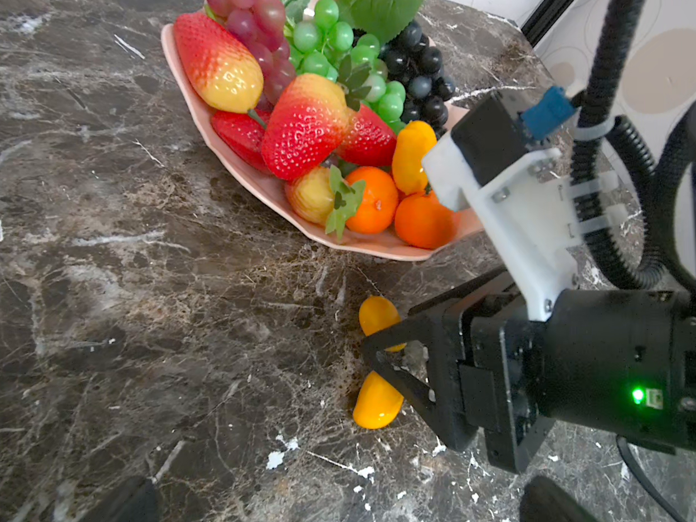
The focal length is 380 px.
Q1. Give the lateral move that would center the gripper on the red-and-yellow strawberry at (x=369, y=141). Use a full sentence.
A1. The sideways correction needed to align the end effector with the red-and-yellow strawberry at (x=369, y=141) is 1.0 inches right.

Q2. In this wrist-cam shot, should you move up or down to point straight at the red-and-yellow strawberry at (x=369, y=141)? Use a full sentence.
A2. For the jaws to point directly at the red-and-yellow strawberry at (x=369, y=141), the camera frame direction is up.

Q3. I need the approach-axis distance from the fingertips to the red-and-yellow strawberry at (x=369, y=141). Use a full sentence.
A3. The red-and-yellow strawberry at (x=369, y=141) lies ahead of the gripper tips, along the gripper axis, by 7.9 inches.

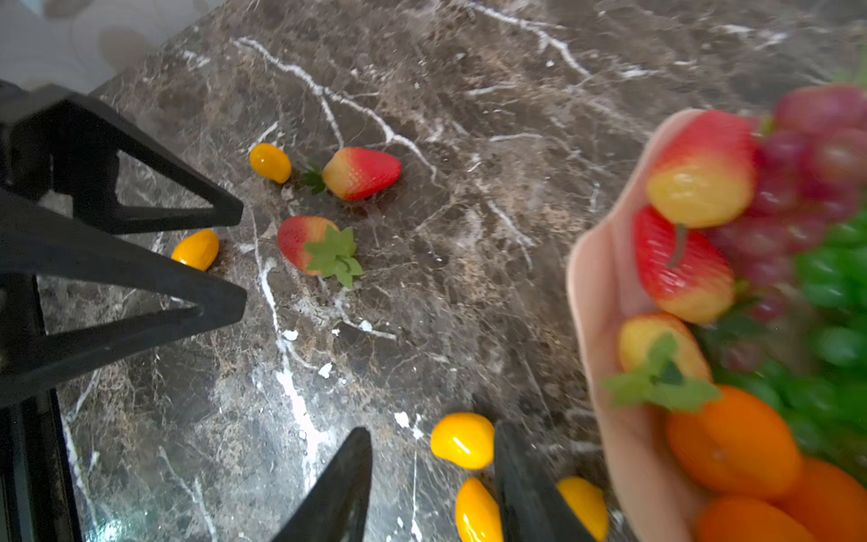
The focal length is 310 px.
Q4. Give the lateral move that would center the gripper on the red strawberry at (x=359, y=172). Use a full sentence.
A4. The sideways correction needed to align the end effector with the red strawberry at (x=359, y=172) is 2.1 inches left.

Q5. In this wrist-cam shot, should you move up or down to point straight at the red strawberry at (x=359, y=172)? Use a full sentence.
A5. For the jaws to point directly at the red strawberry at (x=359, y=172), the camera frame direction is up.

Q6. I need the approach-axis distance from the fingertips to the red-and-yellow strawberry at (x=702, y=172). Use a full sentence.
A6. The red-and-yellow strawberry at (x=702, y=172) lies ahead of the gripper tips, along the gripper axis, by 3.0 inches.

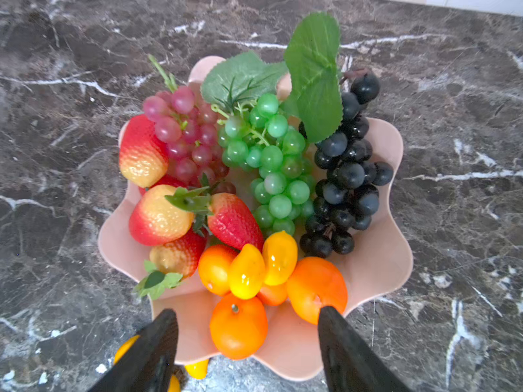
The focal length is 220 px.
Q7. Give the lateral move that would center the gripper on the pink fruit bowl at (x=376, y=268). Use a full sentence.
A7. The sideways correction needed to align the end effector with the pink fruit bowl is 3.9 inches right.

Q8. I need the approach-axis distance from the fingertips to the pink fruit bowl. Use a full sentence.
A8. The pink fruit bowl lies ahead of the gripper tips, along the gripper axis, by 2.4 inches.

